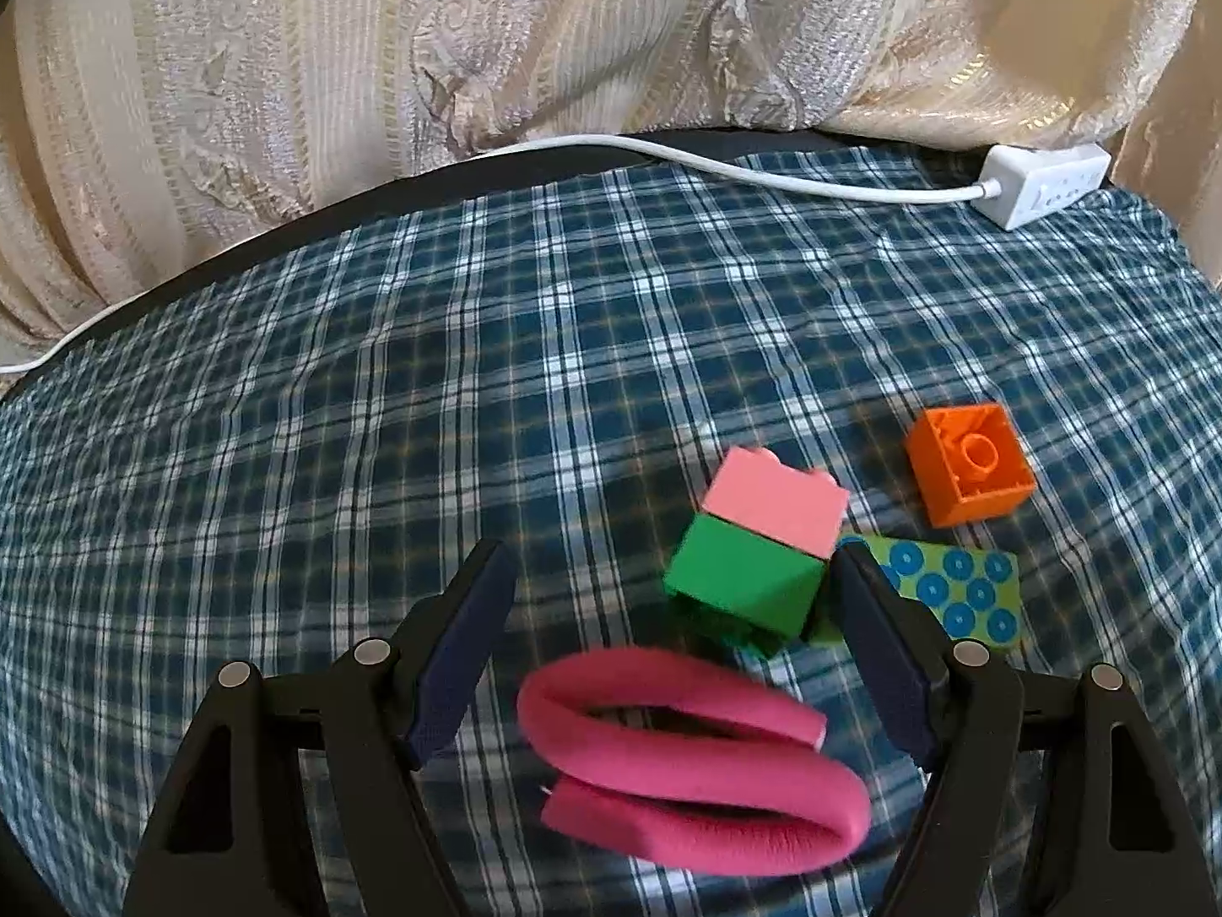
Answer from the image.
The real-world length of the pink cube at pixel [795, 507] comes to approximately 31 mm.
Between the orange block and the green cube at pixel [743, 576], the lens is nearest to the green cube.
The z-distance from the camera to the white power strip at pixel [1039, 184] is 225 mm.
